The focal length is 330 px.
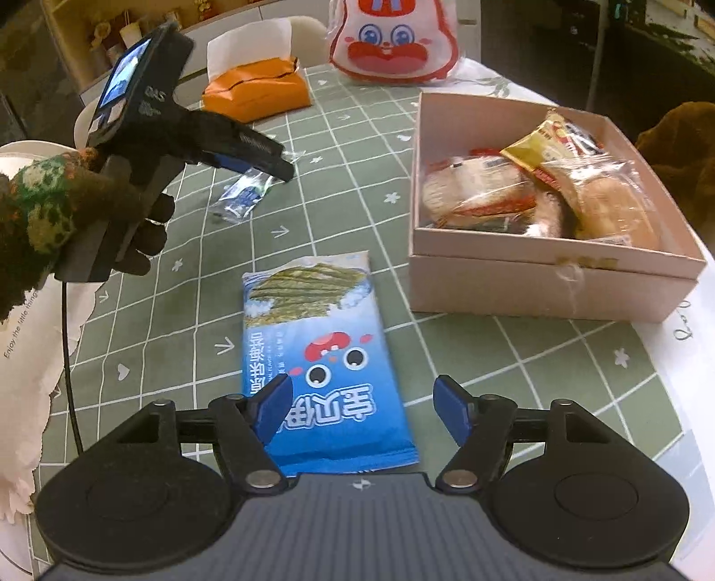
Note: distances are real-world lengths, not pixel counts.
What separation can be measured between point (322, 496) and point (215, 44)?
0.567m

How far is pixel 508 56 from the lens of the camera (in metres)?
1.765

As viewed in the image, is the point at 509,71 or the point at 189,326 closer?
the point at 189,326

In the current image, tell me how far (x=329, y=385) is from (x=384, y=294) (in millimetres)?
73

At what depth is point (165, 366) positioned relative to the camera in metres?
0.211

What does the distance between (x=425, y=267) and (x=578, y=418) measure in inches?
4.56

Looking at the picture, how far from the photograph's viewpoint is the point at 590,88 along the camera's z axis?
1.465 m

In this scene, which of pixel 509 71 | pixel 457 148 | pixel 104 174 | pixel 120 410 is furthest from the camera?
pixel 509 71

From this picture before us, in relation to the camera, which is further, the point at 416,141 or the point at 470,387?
the point at 416,141

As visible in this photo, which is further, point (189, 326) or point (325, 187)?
point (325, 187)

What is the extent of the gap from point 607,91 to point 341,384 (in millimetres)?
2415

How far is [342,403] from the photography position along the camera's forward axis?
172mm

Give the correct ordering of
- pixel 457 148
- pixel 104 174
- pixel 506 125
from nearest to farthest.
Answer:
pixel 104 174 → pixel 506 125 → pixel 457 148

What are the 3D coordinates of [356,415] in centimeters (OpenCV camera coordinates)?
(-0.2, 5.9, 16.7)

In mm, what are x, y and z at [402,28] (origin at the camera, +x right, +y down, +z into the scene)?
(61, -398, 363)

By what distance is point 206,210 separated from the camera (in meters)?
0.311

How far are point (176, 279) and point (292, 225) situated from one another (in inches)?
4.48

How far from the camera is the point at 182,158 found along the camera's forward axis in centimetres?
20.8

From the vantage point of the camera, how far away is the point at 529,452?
13.9 cm

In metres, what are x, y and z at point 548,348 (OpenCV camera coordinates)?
(0.115, 0.029, 0.181)

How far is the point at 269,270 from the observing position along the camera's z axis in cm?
24.4

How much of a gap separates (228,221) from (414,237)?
0.676 feet

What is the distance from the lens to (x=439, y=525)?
4.4cm
